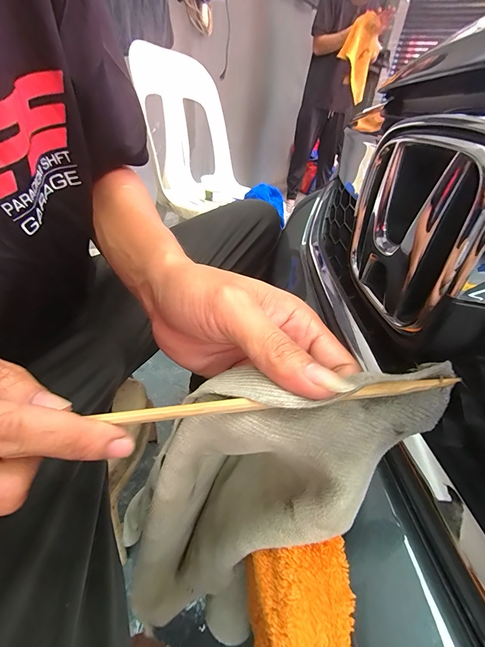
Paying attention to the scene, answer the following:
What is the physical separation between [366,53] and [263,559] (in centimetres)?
209.4

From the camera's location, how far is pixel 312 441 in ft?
0.449

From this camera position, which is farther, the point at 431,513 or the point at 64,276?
the point at 64,276

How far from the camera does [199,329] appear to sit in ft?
0.547

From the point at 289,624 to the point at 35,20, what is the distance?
0.364m

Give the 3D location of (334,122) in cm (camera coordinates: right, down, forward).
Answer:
(55.7, -121.2, 183.8)

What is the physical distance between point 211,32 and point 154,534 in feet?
6.498

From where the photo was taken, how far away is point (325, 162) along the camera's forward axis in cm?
202.3

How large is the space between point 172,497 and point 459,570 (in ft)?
0.555

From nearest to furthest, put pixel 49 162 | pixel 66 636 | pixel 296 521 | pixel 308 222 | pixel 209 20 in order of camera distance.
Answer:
pixel 66 636, pixel 296 521, pixel 49 162, pixel 308 222, pixel 209 20

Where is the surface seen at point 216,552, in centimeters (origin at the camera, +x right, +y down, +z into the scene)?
(-2.0, 17.5, 23.3)

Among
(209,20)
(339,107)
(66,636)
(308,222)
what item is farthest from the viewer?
(339,107)

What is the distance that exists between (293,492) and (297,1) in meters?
2.755

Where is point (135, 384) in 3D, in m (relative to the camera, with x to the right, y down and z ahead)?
(-0.199, 0.113, 0.567)

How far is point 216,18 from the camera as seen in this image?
1.431 meters

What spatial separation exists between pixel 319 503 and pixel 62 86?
12.03 inches

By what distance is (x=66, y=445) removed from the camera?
0.429 ft

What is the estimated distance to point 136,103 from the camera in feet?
0.986

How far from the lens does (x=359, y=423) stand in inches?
5.41

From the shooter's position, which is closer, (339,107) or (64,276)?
(64,276)

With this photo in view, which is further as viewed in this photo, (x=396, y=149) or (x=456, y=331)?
(x=396, y=149)

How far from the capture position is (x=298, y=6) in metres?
1.934

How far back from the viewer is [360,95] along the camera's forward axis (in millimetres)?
1650
